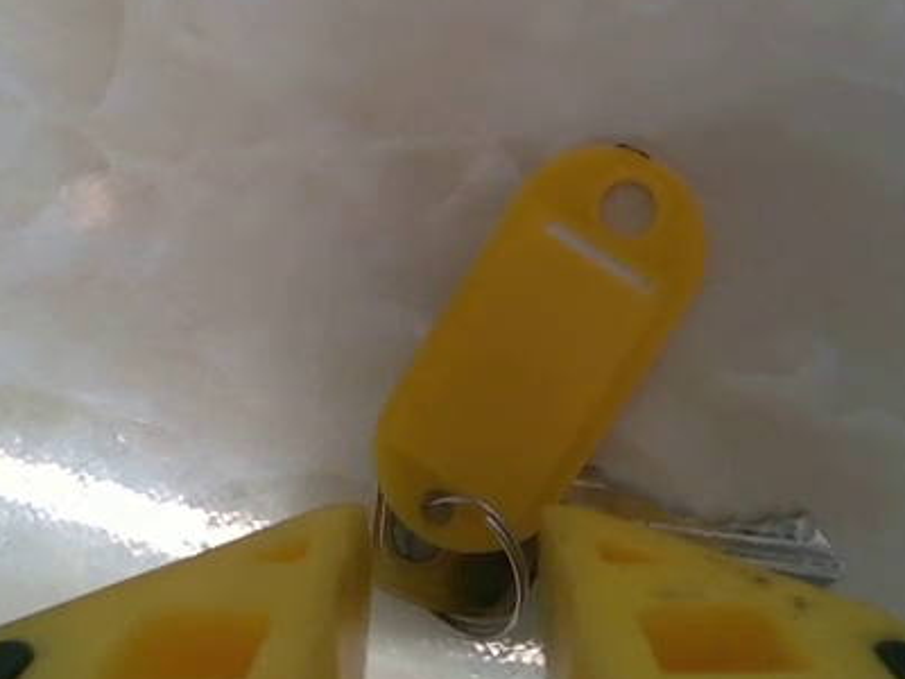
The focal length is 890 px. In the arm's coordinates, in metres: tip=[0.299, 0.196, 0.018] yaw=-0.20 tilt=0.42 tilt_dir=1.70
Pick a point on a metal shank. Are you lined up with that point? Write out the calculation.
Metal shank: at (745, 533)
Where the gripper would land: (462, 531)
Gap right in the image ≈ 0.031 m
Gap up in the image ≈ -0.002 m
Image right, in the arm's axes = (cos(yaw), sin(yaw)) = (cos(-0.20), sin(-0.20)) = (0.980, -0.199)
Image up, in the arm's axes = (-sin(yaw), cos(yaw)) = (0.199, 0.980)
Move = gap right × image right + gap up × image up = 0.031 × (0.980, -0.199) + (-0.002) × (0.199, 0.980) = (0.030, -0.008) m
Target = tip + move = (0.299, 0.196) + (0.030, -0.008) = (0.329, 0.188) m
Distance to move = √(0.030² + (-0.008)²) = 0.031 m
Lined up (within 0.02 m)? 0.031 ≥ 0.02, so no
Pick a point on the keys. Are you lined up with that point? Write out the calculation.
Keys: at (553, 329)
Where the gripper would land: (462, 531)
Gap right in the image ≈ 0.010 m
Gap up in the image ≈ 0.022 m
Image right, in the arm's axes = (cos(yaw), sin(yaw)) = (cos(-0.20), sin(-0.20)) = (0.980, -0.199)
Image up, in the arm's axes = (-sin(yaw), cos(yaw)) = (0.199, 0.980)
Move = gap right × image right + gap up × image up = 0.010 × (0.980, -0.199) + 0.022 × (0.199, 0.980) = (0.014, 0.020) m
Target = tip + move = (0.299, 0.196) + (0.014, 0.020) = (0.313, 0.216) m
Distance to move = √(0.014² + 0.020²) = 0.024 m
Lined up (within 0.02 m)? 0.024 ≥ 0.02, so no
